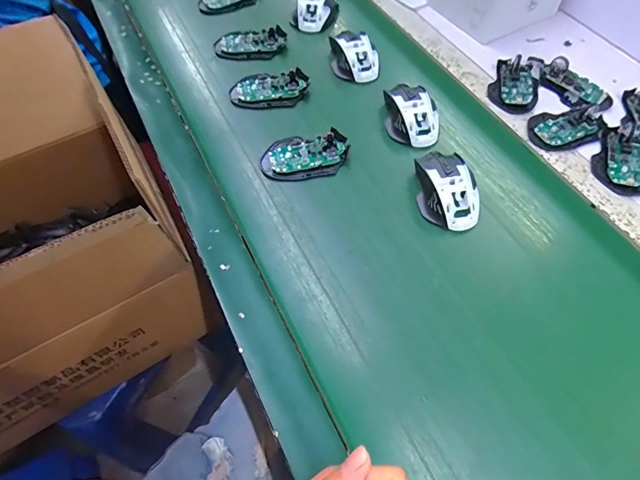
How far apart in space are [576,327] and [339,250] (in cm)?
27.9

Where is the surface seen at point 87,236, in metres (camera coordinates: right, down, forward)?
(-0.224, -0.003, 0.413)

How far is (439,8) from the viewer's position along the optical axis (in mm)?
713

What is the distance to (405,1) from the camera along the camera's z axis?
0.732 m

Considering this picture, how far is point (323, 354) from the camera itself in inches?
15.84

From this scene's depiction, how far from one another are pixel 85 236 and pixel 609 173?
619mm

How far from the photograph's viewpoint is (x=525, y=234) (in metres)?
0.463

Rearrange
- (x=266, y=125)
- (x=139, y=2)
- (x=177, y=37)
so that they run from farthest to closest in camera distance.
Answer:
(x=139, y=2) → (x=177, y=37) → (x=266, y=125)

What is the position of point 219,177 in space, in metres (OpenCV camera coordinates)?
(-0.133, -0.085, 0.556)

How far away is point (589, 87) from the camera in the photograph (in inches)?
22.99

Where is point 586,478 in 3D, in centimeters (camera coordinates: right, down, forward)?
(25.6, 22.9, 36.4)

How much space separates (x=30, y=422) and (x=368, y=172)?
613 mm

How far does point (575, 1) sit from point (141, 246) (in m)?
0.841

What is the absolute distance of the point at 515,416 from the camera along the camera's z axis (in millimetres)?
405

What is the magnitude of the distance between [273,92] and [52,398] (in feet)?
1.813

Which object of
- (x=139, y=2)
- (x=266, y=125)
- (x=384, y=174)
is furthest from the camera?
(x=139, y=2)

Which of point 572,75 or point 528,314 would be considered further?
point 572,75

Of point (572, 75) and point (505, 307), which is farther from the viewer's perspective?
point (572, 75)

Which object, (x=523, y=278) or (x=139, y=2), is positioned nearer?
(x=523, y=278)

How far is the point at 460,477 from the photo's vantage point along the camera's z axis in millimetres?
340

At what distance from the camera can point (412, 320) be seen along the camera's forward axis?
1.431 feet

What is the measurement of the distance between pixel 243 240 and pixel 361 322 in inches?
6.85

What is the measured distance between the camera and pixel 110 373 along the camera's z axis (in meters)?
0.659
